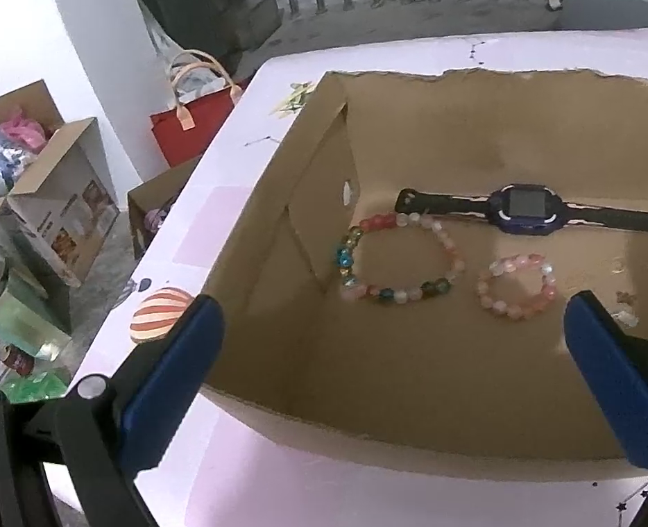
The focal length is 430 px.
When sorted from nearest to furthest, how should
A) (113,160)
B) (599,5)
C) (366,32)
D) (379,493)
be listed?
(379,493) < (599,5) < (113,160) < (366,32)

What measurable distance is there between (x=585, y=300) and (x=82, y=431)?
0.12 metres

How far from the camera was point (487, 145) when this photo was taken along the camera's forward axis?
0.27 meters

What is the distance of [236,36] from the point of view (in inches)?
64.83

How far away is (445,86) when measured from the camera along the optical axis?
9.60 inches

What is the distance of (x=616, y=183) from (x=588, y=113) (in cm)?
6.8

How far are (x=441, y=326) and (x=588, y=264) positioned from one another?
0.11m

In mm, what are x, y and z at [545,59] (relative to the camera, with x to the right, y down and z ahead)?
(251, -229, 399)

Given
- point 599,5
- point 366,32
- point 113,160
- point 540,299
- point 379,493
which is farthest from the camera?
point 366,32

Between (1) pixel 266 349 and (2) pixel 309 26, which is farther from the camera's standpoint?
(2) pixel 309 26

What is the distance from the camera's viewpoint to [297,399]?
0.811 feet

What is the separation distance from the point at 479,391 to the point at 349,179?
0.585ft

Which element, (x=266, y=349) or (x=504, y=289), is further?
(x=504, y=289)

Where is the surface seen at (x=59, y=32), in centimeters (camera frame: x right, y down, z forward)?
(-61.6, -45.6, 70.9)

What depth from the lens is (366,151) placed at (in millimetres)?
308

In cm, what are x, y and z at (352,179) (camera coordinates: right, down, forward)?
(2.2, -6.4, 32.1)

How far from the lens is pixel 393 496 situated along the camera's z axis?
0.20m

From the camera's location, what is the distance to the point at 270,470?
0.23 metres

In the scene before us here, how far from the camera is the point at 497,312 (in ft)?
0.80

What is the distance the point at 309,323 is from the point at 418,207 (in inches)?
4.70

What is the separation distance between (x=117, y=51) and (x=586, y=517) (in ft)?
3.77

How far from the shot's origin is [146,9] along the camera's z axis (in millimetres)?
1012
